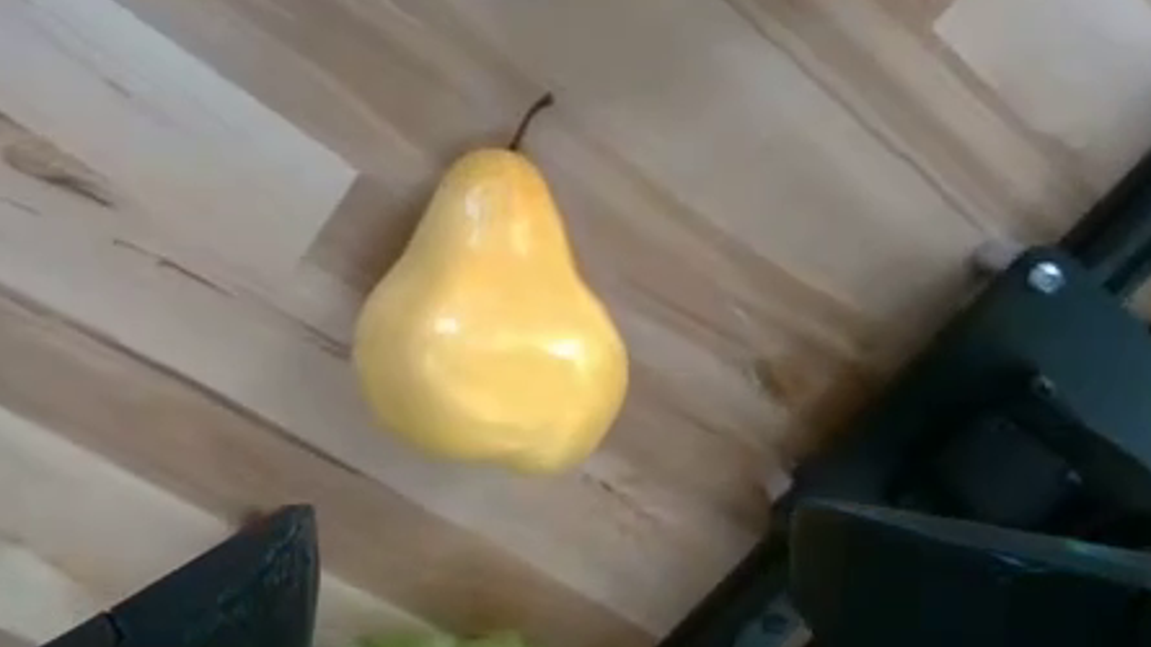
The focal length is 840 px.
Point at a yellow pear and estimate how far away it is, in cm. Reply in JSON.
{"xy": [492, 353], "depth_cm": 21.3}
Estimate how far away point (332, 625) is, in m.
0.326
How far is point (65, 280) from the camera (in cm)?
25.8
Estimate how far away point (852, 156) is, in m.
0.265
